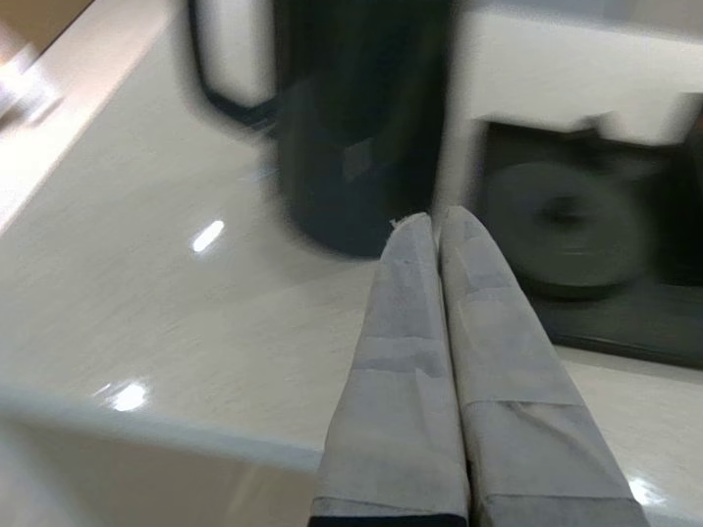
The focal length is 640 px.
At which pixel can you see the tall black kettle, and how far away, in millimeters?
(357, 77), 367 millimeters

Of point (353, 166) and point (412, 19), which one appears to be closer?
point (412, 19)

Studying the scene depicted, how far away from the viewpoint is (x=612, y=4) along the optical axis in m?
1.792

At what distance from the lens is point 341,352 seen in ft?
1.435

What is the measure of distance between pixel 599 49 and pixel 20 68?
1.667 meters

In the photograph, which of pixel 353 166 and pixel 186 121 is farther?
pixel 186 121

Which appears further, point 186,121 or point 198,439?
point 186,121

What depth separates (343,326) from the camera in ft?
1.480

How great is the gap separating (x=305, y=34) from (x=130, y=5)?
2.025m

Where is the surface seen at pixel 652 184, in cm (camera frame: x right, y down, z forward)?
(25.8, -6.8, 53.6)

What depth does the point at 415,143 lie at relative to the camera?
0.415 metres

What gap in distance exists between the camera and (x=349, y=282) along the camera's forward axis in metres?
0.473

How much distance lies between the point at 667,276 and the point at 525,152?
0.532 feet

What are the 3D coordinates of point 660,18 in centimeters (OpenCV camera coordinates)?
(91.1, -72.3, 184.4)

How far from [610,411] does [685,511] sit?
0.073m

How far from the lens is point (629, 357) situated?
433 mm

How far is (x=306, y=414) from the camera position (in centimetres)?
41.1

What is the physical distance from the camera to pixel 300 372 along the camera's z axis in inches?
16.91
